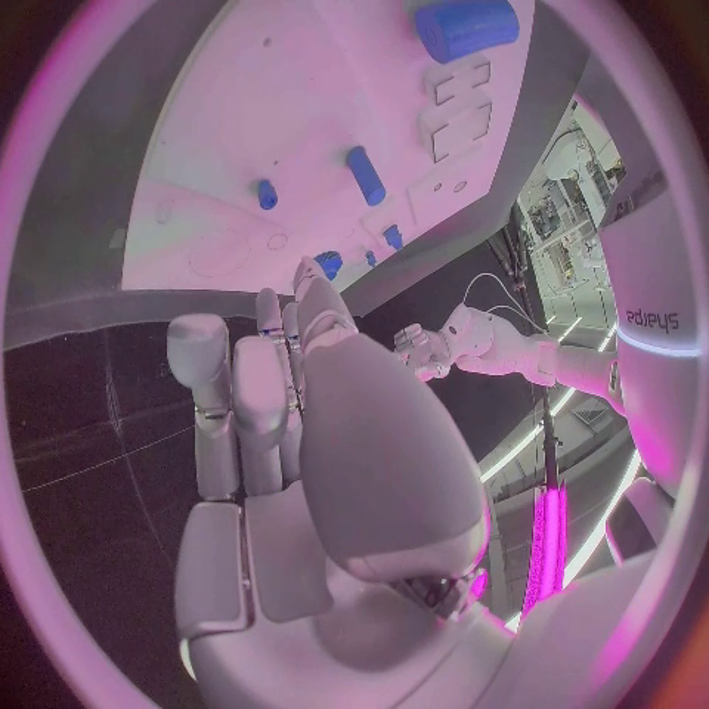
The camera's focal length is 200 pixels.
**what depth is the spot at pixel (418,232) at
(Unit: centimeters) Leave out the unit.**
33.7

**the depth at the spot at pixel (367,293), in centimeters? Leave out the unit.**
57.6

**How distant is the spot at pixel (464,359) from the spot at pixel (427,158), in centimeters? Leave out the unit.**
32.5

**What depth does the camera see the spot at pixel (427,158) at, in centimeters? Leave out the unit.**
16.9

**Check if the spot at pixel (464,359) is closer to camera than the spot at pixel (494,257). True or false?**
true

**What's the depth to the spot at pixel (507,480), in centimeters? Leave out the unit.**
229.4

